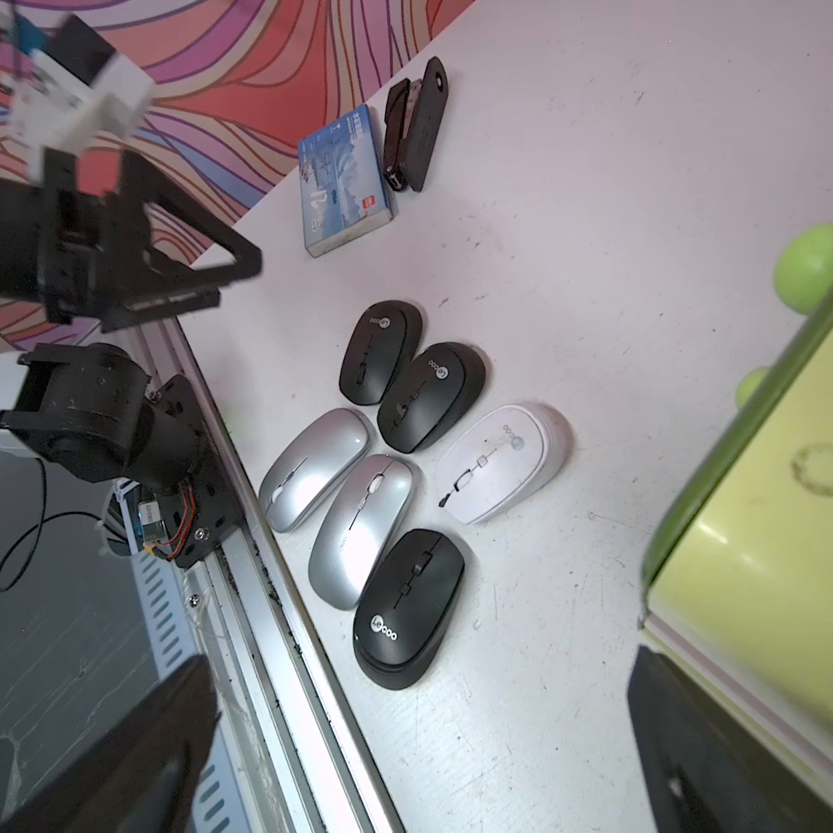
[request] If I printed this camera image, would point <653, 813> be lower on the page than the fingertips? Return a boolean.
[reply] True.
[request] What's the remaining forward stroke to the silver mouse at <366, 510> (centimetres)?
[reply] Roughly 22.6 cm ahead of the tips.
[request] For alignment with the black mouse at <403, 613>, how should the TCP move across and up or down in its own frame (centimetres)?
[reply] Shift 1.9 cm left and 16.0 cm down.
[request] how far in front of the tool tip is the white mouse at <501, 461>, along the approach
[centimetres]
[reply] 21.6 cm or so.
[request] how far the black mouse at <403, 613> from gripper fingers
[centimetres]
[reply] My estimate: 22.7 cm.
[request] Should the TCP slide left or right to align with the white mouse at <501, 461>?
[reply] Right, judging by the image.
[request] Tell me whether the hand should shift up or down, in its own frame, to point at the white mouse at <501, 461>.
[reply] Move down.
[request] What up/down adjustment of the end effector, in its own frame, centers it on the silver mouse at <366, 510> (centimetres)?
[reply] Go 13.3 cm down.
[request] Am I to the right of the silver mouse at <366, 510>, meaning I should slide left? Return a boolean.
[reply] True
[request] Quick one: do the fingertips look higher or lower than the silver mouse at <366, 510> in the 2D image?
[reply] The fingertips are lower in the 2D image.
